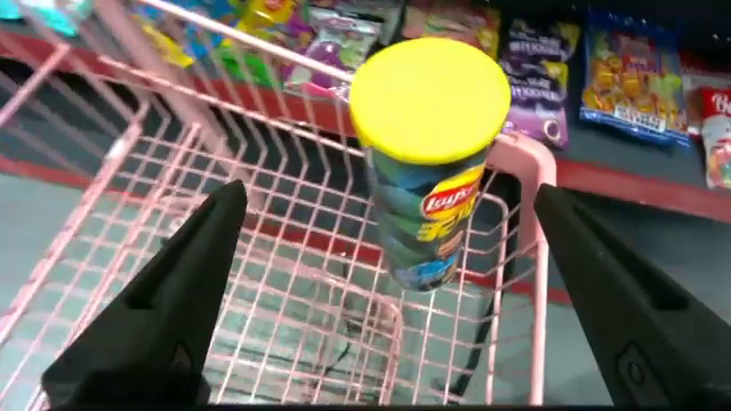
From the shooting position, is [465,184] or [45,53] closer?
[465,184]

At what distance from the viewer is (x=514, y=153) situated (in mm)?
267

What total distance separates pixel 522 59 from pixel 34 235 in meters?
1.13

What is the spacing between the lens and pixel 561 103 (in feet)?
1.78

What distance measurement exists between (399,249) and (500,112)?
114 mm

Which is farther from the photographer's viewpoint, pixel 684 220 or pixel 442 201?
pixel 684 220

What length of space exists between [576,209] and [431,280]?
0.18 meters

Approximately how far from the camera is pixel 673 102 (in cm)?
54.2

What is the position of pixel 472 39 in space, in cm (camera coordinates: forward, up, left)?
(57.4, 26.5, -16.3)

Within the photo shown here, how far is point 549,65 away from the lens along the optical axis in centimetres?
56.9

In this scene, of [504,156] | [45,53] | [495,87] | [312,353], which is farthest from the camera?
[312,353]

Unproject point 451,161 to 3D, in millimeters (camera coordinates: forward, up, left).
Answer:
(154, 21, -35)

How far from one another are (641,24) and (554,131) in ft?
0.92

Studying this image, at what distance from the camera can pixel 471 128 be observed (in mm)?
156

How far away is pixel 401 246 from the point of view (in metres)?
0.24

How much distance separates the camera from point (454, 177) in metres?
0.17

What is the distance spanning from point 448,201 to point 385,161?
0.04 metres

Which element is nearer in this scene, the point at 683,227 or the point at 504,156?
the point at 504,156

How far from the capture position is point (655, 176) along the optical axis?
524 mm

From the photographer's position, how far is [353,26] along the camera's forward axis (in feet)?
1.83

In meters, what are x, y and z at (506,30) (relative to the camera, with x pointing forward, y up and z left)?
(0.611, 0.297, -0.230)

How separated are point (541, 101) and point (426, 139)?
1.528 feet

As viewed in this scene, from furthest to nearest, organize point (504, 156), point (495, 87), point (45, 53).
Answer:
point (45, 53) → point (504, 156) → point (495, 87)
